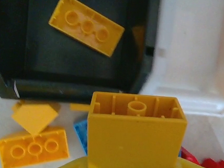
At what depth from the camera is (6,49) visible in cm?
16.7

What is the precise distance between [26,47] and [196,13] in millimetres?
193

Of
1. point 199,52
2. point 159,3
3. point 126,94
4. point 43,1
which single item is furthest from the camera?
point 199,52

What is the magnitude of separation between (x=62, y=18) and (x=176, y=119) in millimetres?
166

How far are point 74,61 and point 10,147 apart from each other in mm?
106

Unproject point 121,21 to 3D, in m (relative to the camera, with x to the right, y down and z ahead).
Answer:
(0.011, -0.067, 0.224)

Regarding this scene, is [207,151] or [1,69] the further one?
[207,151]

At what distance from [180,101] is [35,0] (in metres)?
0.18

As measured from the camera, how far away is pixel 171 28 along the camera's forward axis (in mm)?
157

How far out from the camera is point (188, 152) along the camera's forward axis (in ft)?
0.77

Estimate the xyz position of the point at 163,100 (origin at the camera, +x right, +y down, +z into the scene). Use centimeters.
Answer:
(2.0, 0.7, 7.8)

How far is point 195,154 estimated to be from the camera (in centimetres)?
26.0

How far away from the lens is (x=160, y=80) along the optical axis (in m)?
0.17

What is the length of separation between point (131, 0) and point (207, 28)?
10.4 cm

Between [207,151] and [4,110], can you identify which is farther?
[207,151]

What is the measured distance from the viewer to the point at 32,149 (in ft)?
0.69

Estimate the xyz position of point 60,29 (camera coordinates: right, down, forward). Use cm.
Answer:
(-4.8, -5.1, 19.7)

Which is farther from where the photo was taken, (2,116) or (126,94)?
(2,116)

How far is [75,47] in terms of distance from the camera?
22.1 cm

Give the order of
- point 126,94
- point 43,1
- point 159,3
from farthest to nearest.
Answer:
point 43,1 → point 159,3 → point 126,94

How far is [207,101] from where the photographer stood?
20.7 centimetres

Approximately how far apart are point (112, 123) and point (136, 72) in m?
0.10

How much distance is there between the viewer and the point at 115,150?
0.242ft
